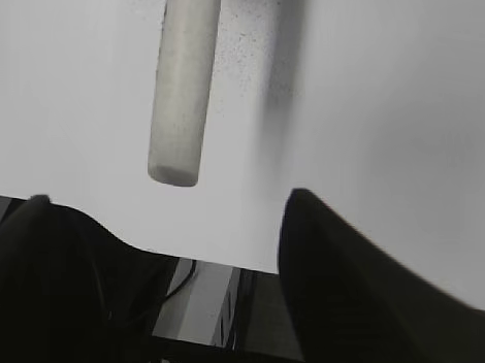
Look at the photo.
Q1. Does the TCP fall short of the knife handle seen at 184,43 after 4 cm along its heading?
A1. yes

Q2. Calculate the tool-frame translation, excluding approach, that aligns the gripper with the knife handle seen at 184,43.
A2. 0.6 cm right, 3.1 cm up

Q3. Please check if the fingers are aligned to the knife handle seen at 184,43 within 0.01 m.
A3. no

